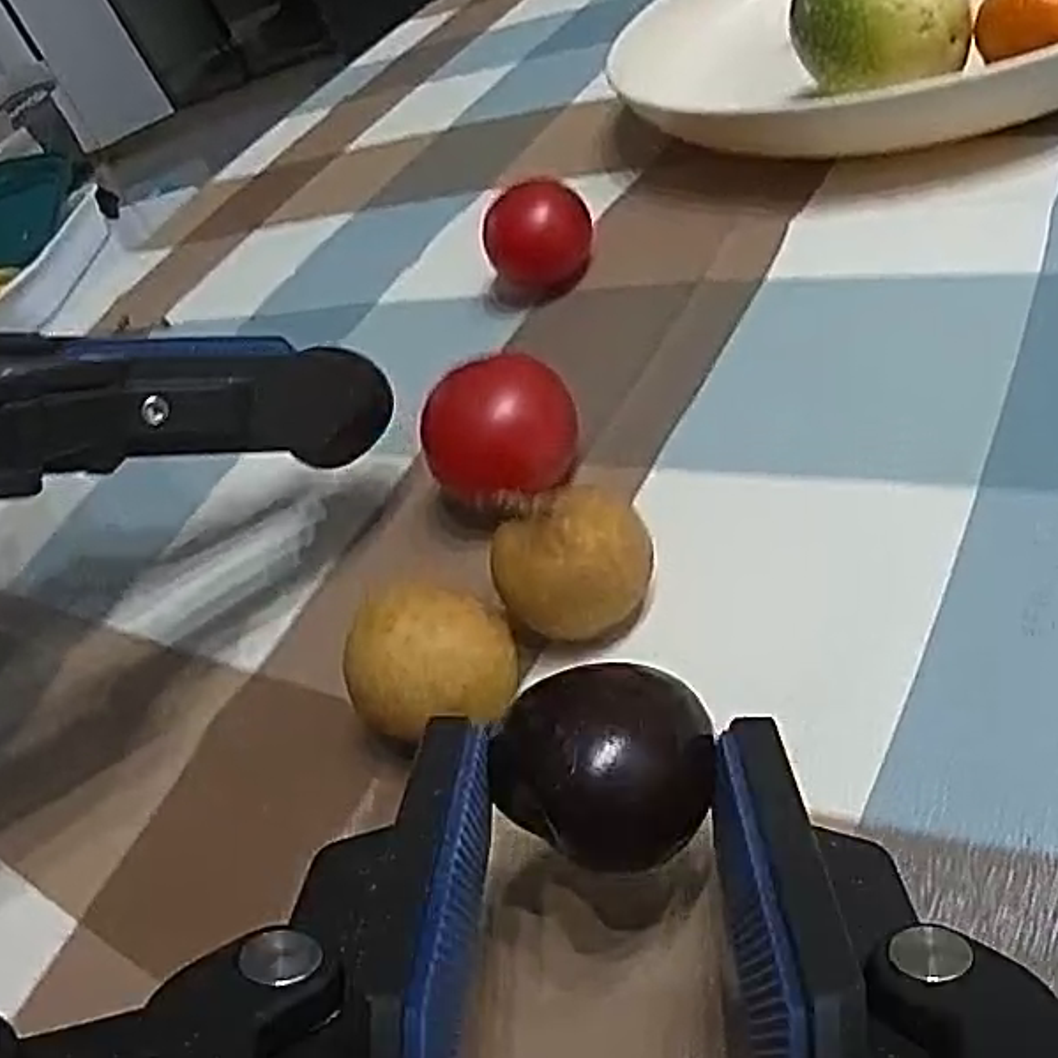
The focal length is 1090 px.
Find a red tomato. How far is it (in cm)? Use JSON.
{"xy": [541, 234], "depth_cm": 27.1}
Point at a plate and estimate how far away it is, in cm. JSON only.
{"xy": [707, 66], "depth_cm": 35.0}
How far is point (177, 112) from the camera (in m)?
3.062
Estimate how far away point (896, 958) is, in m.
0.074
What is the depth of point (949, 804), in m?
0.136
